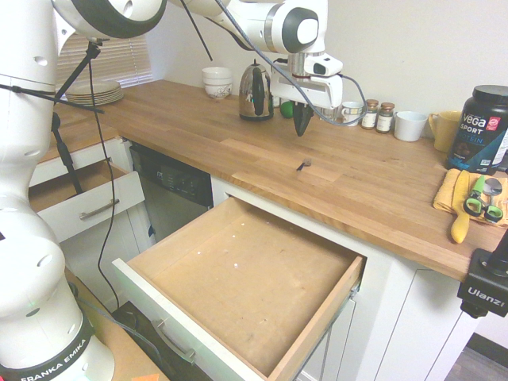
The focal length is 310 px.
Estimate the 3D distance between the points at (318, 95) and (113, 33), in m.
0.512
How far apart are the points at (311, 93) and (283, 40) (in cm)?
17.5
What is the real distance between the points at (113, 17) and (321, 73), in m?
0.493
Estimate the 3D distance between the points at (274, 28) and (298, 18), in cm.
5.0
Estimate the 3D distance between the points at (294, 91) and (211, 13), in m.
0.343
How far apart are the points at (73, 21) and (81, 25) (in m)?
0.010
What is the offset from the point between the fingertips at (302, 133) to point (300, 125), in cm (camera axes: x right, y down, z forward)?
-0.7, -1.8, -1.9
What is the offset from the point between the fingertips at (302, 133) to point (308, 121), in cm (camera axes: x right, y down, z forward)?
1.2, -2.8, -3.0
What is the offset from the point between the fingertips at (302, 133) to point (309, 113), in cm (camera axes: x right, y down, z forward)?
1.4, -4.5, -4.6
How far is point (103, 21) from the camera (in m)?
0.317
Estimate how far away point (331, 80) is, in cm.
69.7
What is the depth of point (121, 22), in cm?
31.9
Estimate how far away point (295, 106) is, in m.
0.811
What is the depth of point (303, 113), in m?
0.804
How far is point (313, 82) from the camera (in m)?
0.741
